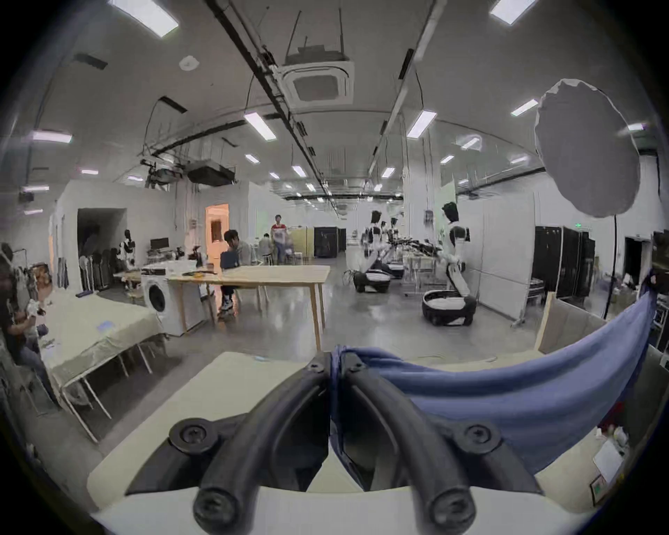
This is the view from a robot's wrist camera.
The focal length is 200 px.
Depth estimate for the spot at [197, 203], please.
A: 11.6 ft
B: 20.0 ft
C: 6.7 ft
B

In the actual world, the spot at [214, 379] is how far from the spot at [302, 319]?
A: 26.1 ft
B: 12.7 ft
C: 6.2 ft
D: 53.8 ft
C

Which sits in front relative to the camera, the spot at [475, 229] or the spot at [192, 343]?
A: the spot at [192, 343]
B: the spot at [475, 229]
A

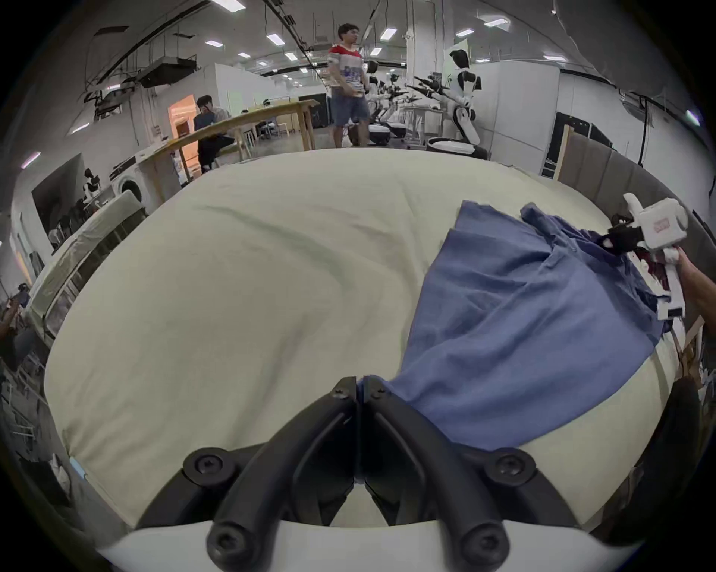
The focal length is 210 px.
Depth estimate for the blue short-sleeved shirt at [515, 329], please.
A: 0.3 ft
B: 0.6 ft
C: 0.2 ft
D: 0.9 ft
B

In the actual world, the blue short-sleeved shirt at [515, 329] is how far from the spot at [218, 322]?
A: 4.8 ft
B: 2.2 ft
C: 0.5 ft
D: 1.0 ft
D

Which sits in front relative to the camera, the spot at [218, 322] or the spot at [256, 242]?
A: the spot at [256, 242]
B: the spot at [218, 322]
B

